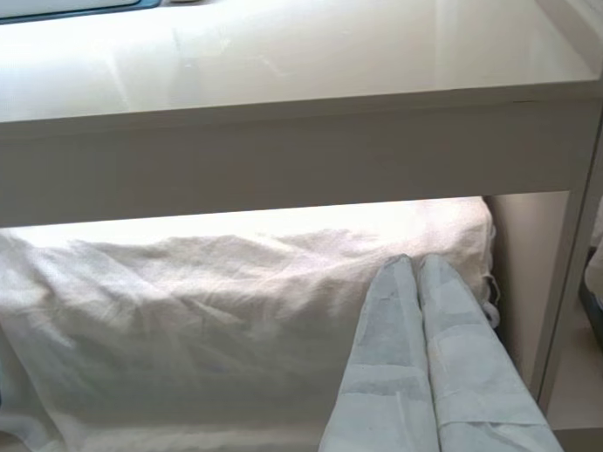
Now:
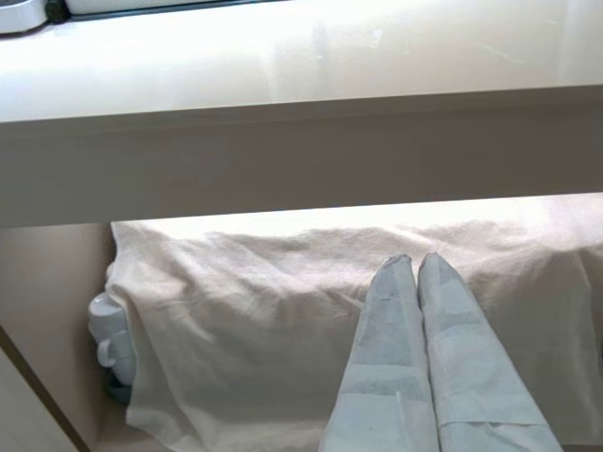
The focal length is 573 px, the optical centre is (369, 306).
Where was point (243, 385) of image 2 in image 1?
[107, 390]
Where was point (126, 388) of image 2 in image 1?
out of view
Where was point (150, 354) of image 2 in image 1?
[13, 361]
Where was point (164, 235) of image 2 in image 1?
[28, 243]
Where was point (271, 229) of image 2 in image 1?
[134, 237]
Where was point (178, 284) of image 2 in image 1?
[40, 292]
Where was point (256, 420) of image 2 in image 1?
[122, 425]
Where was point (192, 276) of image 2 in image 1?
[53, 283]
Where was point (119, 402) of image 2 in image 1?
out of view
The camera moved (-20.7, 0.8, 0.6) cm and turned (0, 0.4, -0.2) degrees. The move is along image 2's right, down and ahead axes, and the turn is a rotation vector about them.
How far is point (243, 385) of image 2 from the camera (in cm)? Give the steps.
Same point in image 1: (107, 390)
Lens distortion: small
With the camera's turn undone = (107, 390) rotated by (0, -0.4, 0.2) degrees = (102, 389)
Parallax in x = 102 - 243 = -141 px
Pixels from centre = 102 - 369 = -267 px
Depth = (focal length * move right - pixels from centre * move ahead) / parallax = (573 * (-20.7) - (-267) * 0.6) / (-141) = (-11861.1 - (-160.2)) / (-141) = -11700.9 / (-141) = 83.0 cm
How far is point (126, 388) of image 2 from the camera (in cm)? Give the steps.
Same point in image 1: out of view, so can't triangulate
Depth by eye ≈ 85.1 cm
